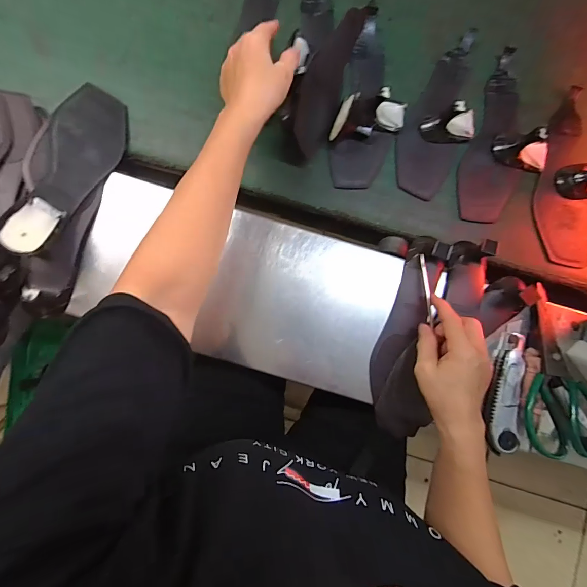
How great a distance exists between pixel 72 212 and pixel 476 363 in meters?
0.508

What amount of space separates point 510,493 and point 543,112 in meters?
1.345

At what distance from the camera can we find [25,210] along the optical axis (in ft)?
1.276

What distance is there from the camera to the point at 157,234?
1.016 feet

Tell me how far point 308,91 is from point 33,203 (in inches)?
14.49

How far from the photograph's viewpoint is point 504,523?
1.288 meters

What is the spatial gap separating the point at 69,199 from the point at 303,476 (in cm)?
42.3

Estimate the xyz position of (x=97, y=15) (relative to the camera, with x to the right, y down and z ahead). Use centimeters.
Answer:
(-28.7, -40.5, 49.0)

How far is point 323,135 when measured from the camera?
475mm

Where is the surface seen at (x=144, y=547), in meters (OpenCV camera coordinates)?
(-0.081, 0.138, 0.182)

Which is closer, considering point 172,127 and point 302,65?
point 302,65

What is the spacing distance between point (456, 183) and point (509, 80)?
18.0 cm

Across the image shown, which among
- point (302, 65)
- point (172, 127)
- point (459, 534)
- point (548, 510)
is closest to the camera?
point (459, 534)

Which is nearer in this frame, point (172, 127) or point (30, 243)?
point (30, 243)

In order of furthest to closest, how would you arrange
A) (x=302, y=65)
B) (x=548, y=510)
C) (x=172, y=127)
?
(x=548, y=510), (x=172, y=127), (x=302, y=65)

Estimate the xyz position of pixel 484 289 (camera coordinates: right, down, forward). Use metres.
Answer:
(0.256, -0.006, 0.450)

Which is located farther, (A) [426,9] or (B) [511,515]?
(B) [511,515]

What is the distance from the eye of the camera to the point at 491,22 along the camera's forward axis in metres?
0.502

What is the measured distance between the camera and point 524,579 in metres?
1.243

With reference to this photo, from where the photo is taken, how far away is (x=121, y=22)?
492mm

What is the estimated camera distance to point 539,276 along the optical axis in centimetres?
47.7

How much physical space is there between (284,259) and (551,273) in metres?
0.382

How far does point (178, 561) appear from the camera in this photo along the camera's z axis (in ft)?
0.624
